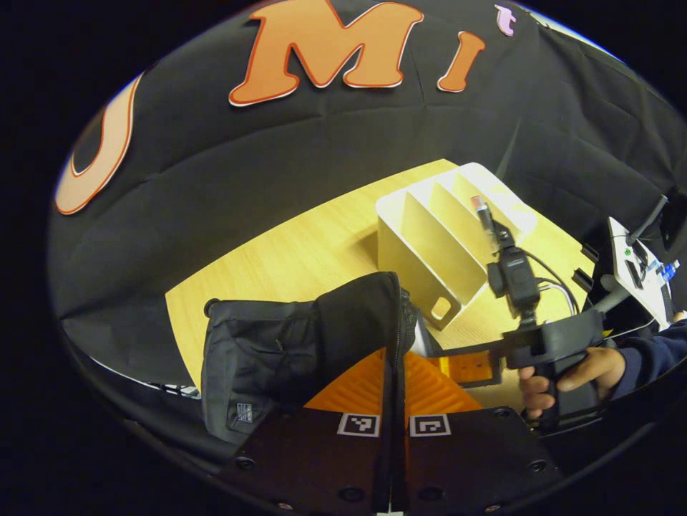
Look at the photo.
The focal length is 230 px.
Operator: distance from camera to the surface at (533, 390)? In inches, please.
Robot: 4.8 inches.
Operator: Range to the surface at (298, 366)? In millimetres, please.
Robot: 334 millimetres.
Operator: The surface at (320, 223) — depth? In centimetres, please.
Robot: 63.5 centimetres.
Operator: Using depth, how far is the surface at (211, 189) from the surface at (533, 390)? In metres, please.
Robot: 0.610 metres.
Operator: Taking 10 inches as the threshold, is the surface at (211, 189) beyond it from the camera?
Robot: Yes.
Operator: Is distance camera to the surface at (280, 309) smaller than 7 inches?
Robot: No.
